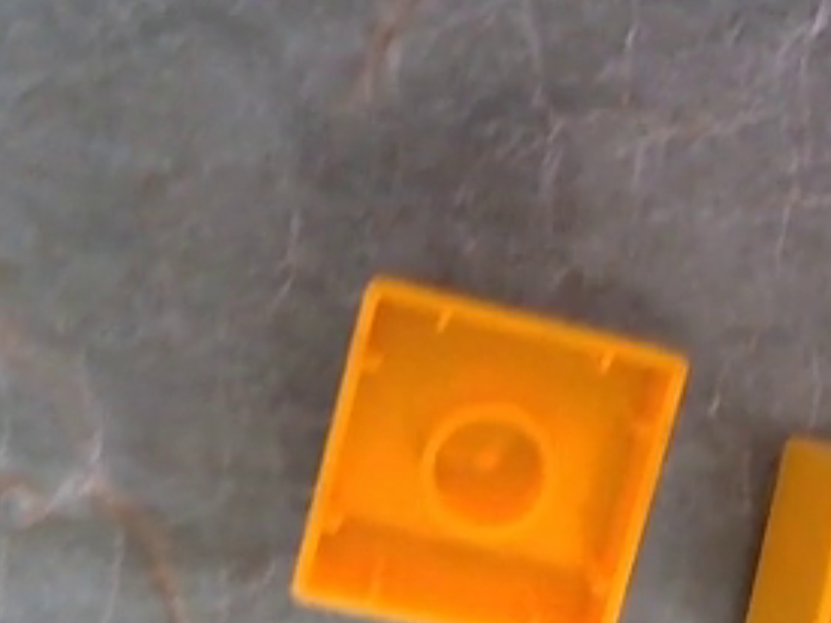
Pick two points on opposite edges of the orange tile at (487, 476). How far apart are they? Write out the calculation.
True span ≈ 3.2 cm
Opposite edges: (331, 437), (645, 516)
Span in the image = √((645 - 331)² + (516 - 437)²) = 324 px
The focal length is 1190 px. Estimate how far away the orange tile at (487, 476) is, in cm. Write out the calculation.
Distance = focal length · true span / span in the image = 1190 · 3.2 / 324 = 11.8 cm
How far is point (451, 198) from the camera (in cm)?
12.4
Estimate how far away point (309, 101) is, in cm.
12.2
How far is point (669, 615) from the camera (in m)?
0.132
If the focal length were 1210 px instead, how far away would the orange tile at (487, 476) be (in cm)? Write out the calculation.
Distance = focal length · true span / span in the image = 1210 · 3.2 / 324 = 12.0 cm
